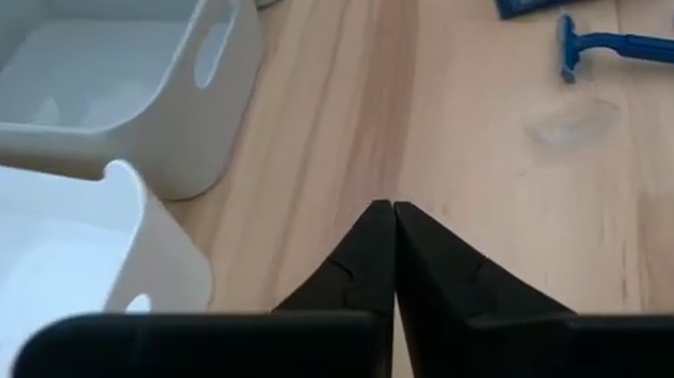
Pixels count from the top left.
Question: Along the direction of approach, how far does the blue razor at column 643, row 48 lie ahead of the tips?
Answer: 14.4 centimeters.

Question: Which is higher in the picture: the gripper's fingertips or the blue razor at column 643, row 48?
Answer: The blue razor at column 643, row 48.

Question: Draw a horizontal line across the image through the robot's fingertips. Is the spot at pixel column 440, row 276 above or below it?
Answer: Below.

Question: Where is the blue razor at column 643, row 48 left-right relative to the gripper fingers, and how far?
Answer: 13.9 centimeters right.

